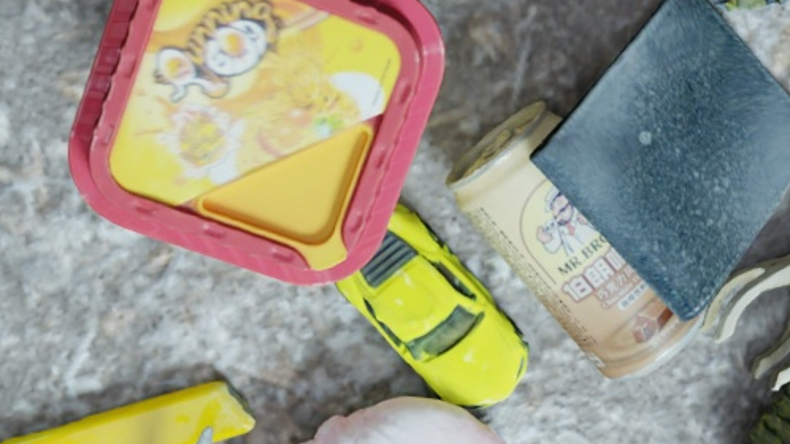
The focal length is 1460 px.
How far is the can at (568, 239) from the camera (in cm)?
62.4
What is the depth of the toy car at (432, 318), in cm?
63.5
